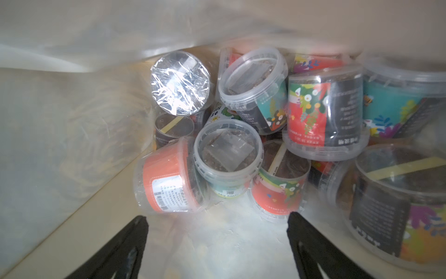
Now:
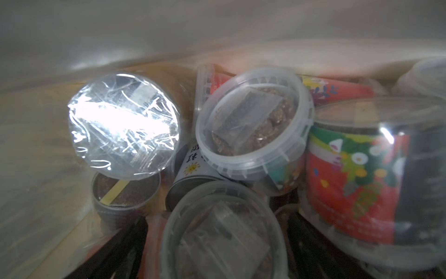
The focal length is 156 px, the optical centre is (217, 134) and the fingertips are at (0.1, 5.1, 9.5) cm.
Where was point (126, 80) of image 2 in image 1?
[181, 55]
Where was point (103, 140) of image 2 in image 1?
[167, 90]
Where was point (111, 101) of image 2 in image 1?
[173, 68]
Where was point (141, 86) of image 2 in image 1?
[189, 58]
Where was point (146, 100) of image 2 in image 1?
[191, 68]
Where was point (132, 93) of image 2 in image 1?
[184, 63]
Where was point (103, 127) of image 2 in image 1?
[167, 83]
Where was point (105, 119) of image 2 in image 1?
[169, 78]
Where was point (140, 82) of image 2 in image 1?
[188, 56]
